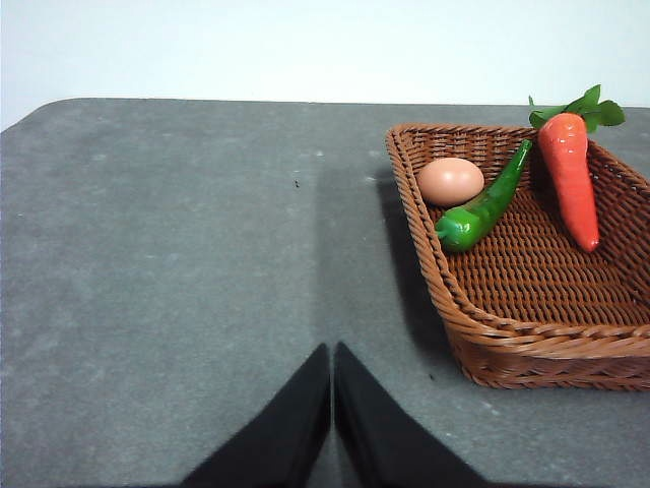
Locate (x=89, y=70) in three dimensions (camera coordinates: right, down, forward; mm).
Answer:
(-360, -258, 688)

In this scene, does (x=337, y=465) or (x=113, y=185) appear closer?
(x=337, y=465)

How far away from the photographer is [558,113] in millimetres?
449

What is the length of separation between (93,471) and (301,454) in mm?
194

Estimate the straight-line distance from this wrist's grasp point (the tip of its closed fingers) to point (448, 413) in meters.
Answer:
0.159

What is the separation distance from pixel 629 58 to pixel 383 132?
0.444m

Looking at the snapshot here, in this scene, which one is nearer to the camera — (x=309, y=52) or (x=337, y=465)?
(x=337, y=465)

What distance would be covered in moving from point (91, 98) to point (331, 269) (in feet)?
1.847

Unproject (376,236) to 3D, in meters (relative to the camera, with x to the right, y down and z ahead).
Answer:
(0.039, -0.007, 0.408)

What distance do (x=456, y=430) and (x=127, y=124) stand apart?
569mm

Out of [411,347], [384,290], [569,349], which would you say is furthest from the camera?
[384,290]

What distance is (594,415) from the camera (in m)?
0.259

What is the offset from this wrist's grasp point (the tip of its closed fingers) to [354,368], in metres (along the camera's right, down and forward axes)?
(0.004, -0.002, -0.019)

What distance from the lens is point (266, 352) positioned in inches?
11.36

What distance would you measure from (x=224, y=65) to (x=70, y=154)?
10.82 inches

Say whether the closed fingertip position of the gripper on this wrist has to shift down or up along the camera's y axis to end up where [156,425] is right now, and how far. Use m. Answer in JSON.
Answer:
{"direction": "down", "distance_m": 0.065}

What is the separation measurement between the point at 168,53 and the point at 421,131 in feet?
1.436

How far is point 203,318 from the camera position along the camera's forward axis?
1.021 ft

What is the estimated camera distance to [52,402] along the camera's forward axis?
0.252 meters

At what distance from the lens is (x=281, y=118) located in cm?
66.6

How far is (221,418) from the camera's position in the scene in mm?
247

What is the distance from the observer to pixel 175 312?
31.5 cm

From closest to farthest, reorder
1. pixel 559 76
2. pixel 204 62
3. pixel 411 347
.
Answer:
pixel 411 347, pixel 204 62, pixel 559 76

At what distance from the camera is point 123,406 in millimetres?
252

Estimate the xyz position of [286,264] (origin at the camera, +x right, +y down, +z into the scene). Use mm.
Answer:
(-36, 16, 366)

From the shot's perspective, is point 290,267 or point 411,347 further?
point 290,267

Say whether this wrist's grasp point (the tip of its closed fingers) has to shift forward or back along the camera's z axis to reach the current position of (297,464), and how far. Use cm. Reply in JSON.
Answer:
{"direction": "back", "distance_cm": 5.0}
